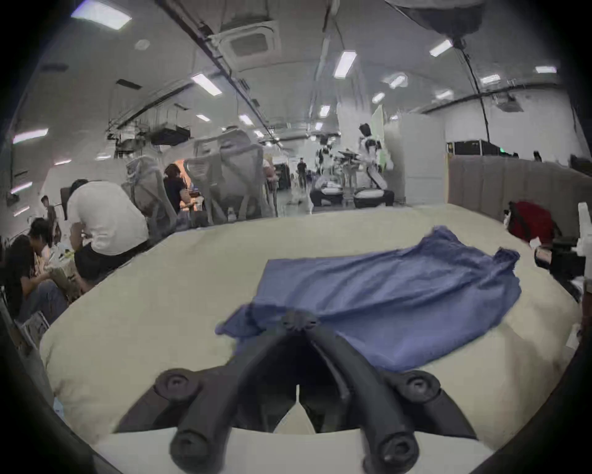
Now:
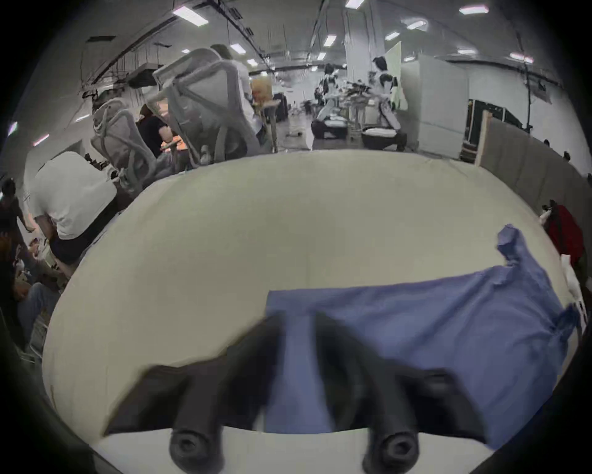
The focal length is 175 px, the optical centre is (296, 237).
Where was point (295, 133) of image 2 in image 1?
[296, 201]
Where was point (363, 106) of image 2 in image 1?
[354, 171]
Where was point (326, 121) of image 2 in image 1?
[323, 189]
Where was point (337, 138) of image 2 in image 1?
[334, 204]
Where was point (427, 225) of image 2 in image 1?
[363, 250]
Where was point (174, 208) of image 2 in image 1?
[202, 249]
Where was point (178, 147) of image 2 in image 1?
[195, 208]
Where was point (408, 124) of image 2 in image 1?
[395, 182]
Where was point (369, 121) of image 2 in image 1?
[360, 185]
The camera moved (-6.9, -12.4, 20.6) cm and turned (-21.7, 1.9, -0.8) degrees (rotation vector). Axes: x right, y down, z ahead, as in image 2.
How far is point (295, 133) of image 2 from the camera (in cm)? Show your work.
In image 1: (296, 201)
Lens distortion: too large to triangulate
Depth ≈ 354.7 cm
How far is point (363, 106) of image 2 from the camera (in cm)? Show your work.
In image 1: (354, 171)
Lens distortion: too large to triangulate
Depth ≈ 249.5 cm
